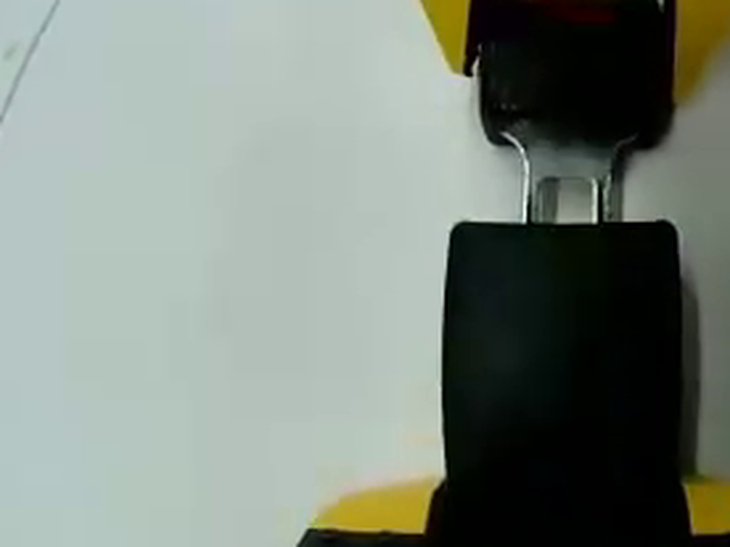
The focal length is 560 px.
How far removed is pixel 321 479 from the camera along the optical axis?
0.148m

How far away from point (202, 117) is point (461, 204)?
0.111 meters

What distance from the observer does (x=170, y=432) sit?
0.172 meters

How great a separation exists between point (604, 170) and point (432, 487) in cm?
8.8

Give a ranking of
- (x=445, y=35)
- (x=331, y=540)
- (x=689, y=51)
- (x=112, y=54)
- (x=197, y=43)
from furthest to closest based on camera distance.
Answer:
(x=112, y=54) → (x=197, y=43) → (x=445, y=35) → (x=689, y=51) → (x=331, y=540)

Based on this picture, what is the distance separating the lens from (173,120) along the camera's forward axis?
211mm

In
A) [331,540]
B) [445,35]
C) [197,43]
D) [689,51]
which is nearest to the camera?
[331,540]

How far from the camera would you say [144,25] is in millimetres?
245

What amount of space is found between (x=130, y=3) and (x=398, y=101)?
188 mm

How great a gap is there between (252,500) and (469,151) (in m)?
0.120

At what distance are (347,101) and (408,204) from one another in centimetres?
4.5

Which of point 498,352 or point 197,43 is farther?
point 197,43

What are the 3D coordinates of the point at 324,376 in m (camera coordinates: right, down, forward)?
(-0.012, 0.028, 0.155)

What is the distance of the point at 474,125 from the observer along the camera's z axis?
0.519 ft

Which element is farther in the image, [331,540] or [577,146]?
[577,146]

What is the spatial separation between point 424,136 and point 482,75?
29 millimetres

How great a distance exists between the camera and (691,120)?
0.435 feet

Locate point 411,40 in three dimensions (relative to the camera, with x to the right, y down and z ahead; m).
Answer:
(0.012, -0.077, 0.177)

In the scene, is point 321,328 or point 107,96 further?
point 107,96

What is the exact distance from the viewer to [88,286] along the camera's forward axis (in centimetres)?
20.5

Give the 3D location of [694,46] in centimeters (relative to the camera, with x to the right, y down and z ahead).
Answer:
(7.9, -5.7, 11.3)

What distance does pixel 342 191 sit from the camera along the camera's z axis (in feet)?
0.554

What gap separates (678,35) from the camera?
4.42 inches
